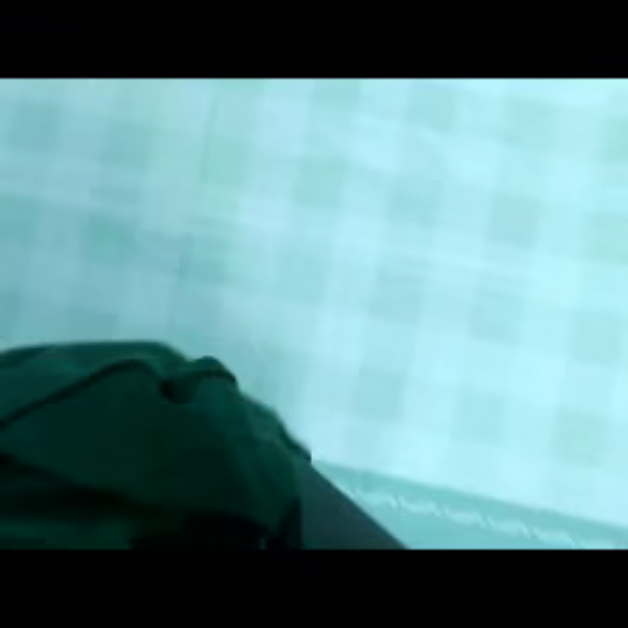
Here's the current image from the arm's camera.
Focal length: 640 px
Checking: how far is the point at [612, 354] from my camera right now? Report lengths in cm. 51.4 cm
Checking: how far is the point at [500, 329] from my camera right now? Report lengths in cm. 51.5 cm
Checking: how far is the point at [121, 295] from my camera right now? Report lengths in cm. 51.7 cm
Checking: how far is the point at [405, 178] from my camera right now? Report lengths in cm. 51.9 cm
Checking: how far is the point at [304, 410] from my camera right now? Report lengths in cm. 51.4 cm
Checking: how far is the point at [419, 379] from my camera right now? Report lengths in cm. 51.5 cm
